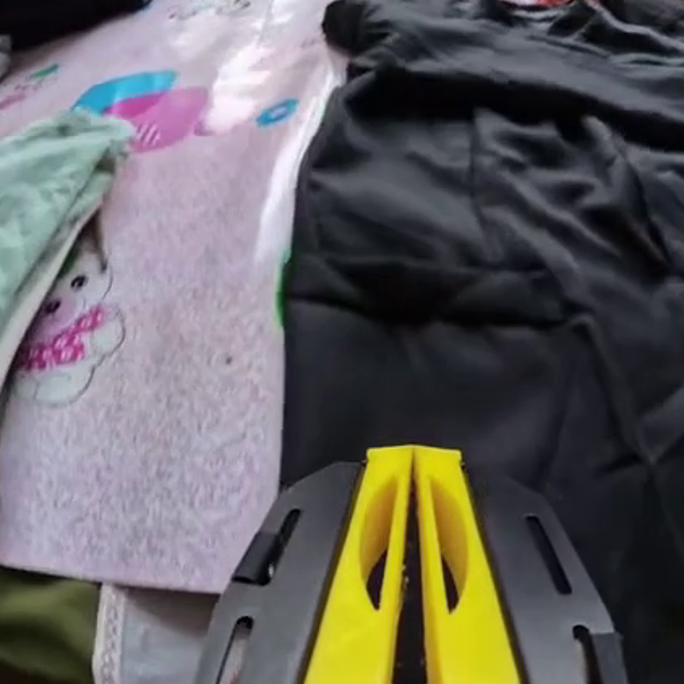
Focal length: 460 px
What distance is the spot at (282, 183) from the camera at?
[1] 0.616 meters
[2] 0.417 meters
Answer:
2
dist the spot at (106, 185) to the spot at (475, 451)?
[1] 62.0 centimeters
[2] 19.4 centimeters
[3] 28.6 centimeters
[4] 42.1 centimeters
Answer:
4
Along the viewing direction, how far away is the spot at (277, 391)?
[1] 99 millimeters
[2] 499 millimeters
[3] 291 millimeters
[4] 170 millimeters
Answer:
3
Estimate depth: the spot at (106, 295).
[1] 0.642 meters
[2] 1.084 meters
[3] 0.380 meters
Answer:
3
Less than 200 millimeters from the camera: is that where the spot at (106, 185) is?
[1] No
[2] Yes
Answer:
1
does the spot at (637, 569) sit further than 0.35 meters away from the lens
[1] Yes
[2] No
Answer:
2
